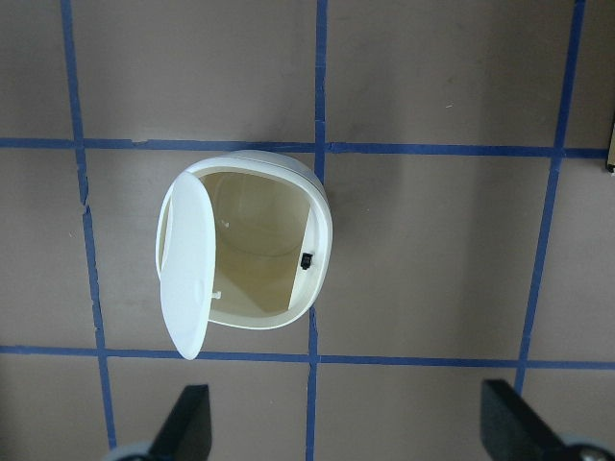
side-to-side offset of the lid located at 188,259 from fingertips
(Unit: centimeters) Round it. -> left 9
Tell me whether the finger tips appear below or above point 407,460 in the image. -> above
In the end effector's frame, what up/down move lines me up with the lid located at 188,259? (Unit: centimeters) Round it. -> up 3
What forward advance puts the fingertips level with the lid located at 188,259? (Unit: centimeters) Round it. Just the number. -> 12
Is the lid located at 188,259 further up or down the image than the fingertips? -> up
